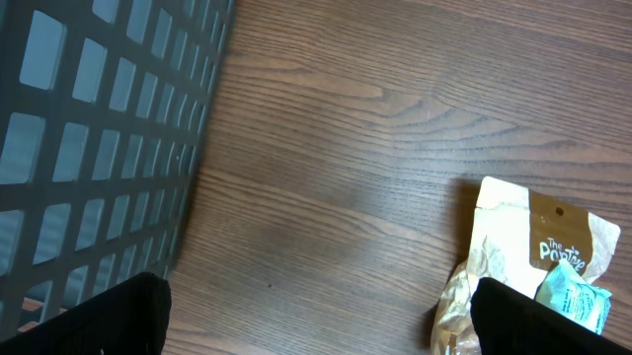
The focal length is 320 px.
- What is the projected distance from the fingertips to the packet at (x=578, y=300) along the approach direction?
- Something like 10.2 cm.
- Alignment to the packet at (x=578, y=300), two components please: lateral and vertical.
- Roughly 19.5 cm to the right and 11.3 cm down.
